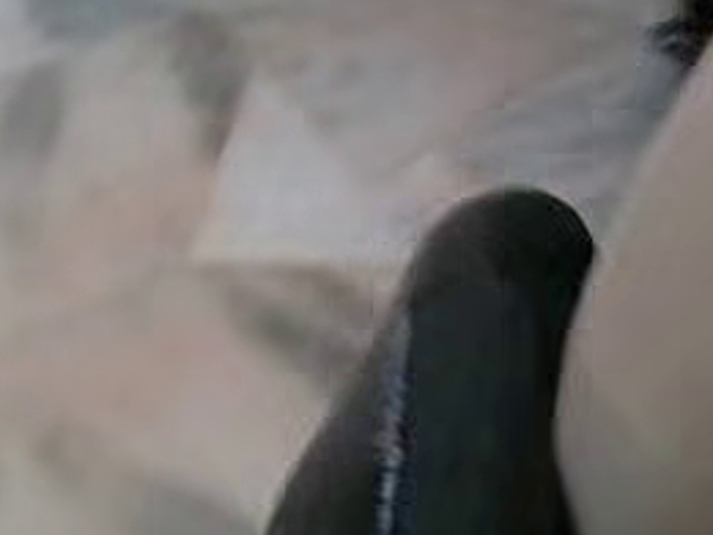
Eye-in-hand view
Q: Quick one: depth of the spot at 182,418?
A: approx. 0.926m
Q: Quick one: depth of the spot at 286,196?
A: approx. 1.053m
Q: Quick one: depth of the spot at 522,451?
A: approx. 0.061m
